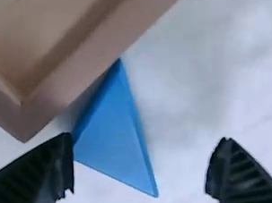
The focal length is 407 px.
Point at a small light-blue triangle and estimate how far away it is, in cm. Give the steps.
Pixel: (114, 133)
Edge pixels: (73, 143), (142, 127)
Span in pixels = √((142 − 73)² + (143 − 127)²) = 71 px
Actual span ≈ 2.2 cm
Depth = focal length × actual span / span in pixels = 407 × 2.2 / 71 = 12.6 cm
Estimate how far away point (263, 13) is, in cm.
11.8
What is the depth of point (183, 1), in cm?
11.7
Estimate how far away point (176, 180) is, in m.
0.144
